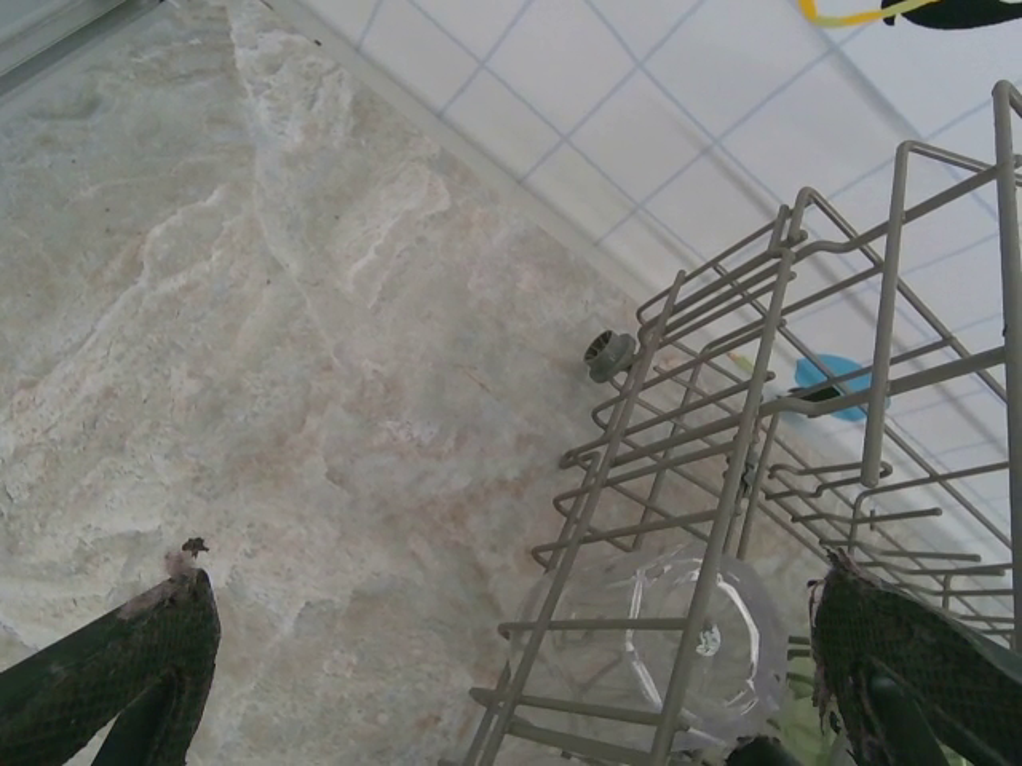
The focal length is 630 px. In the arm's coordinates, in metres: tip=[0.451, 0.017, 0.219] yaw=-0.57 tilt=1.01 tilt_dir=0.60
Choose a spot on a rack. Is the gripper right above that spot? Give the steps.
Rack: at (743, 446)
Where the gripper would land: (250, 641)
Error right in the picture ≈ 0.121 m
Error up in the picture ≈ 0.058 m
Picture right, in the arm's axes = (cos(yaw), sin(yaw)) = (cos(-0.57), sin(-0.57)) = (0.842, -0.540)
Picture up, in the arm's axes = (-sin(yaw), cos(yaw)) = (0.540, 0.842)
Move = error right × picture right + error up × picture up = 0.121 × (0.842, -0.540) + 0.058 × (0.540, 0.842) = (0.133, -0.017) m
New position = tip + move = (0.451, 0.017) + (0.133, -0.017) = (0.584, 0.000) m
Length of the move = √(0.133² + (-0.017)²) = 0.134 m
Lined up (within 0.02 m)? 0.134 ≥ 0.02, so no
